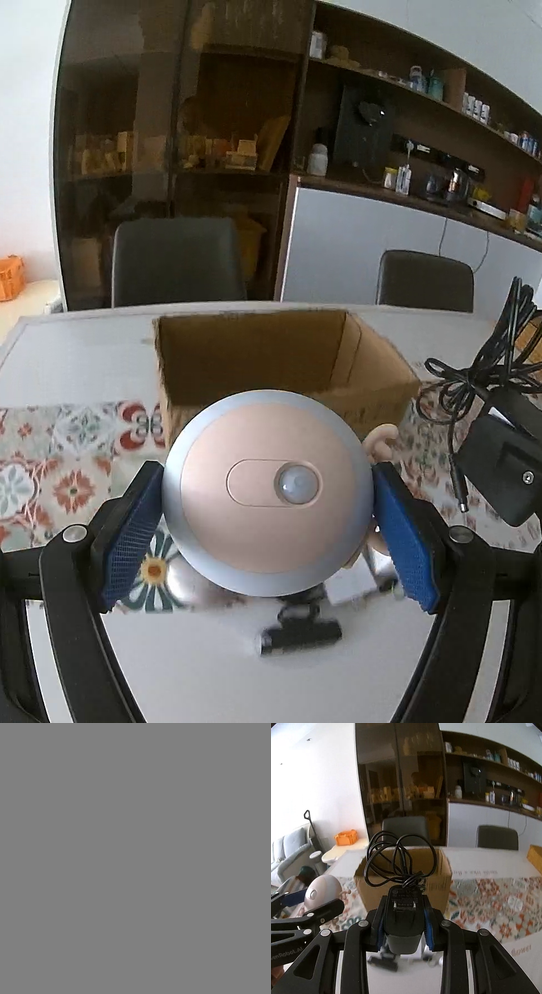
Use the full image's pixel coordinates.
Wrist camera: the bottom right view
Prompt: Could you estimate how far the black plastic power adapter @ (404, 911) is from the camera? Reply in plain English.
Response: From the viewpoint of this photo, the black plastic power adapter @ (404, 911) is 8.7 centimetres away.

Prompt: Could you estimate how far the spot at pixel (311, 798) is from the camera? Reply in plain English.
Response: From the viewpoint of this photo, the spot at pixel (311, 798) is 150.8 centimetres away.

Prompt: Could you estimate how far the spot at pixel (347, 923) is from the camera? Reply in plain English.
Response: From the viewpoint of this photo, the spot at pixel (347, 923) is 33.1 centimetres away.

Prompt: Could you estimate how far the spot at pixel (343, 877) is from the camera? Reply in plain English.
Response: From the viewpoint of this photo, the spot at pixel (343, 877) is 54.8 centimetres away.

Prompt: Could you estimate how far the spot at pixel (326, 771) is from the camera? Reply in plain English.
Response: From the viewpoint of this photo, the spot at pixel (326, 771) is 130.2 centimetres away.

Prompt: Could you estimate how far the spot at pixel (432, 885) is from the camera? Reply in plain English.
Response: From the viewpoint of this photo, the spot at pixel (432, 885) is 27.7 centimetres away.

